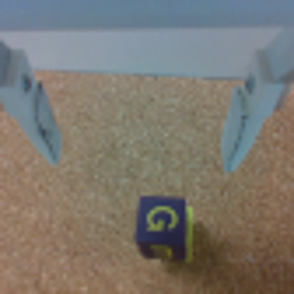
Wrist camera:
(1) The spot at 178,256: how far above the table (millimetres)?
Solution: 41 mm
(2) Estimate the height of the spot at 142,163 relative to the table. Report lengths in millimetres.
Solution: 0 mm
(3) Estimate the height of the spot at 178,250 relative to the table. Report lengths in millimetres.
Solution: 53 mm
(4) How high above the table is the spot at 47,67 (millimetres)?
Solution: 0 mm
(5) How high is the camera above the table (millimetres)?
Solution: 304 mm
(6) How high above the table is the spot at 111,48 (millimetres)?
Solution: 17 mm
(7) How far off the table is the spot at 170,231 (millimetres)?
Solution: 67 mm
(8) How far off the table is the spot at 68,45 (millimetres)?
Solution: 20 mm
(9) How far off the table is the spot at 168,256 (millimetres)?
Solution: 41 mm
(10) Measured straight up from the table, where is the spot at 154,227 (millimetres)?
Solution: 67 mm
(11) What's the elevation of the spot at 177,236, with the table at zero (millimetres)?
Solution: 67 mm
